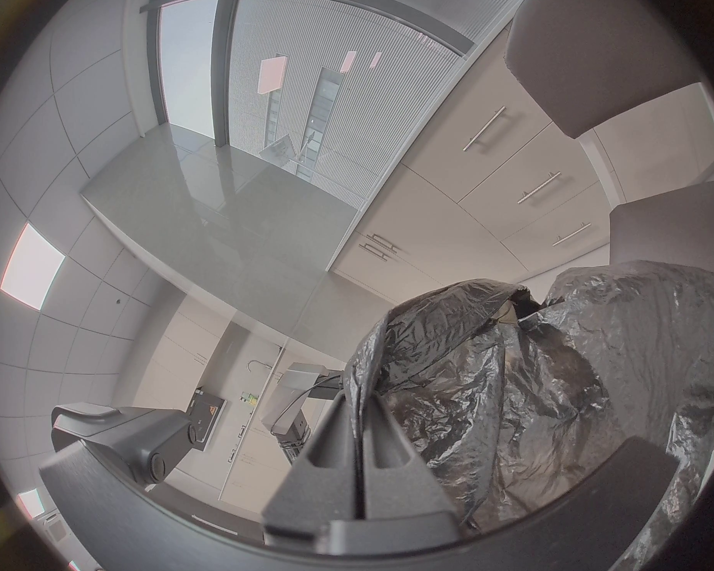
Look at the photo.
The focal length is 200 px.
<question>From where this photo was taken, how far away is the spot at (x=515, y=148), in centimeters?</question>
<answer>34</answer>
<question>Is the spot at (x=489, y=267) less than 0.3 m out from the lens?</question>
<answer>no</answer>
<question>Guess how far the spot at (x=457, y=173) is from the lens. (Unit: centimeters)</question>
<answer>47</answer>
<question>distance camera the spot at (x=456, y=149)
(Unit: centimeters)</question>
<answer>42</answer>
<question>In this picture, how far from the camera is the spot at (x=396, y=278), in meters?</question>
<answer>1.03</answer>
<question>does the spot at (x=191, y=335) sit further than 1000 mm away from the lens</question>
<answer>yes</answer>
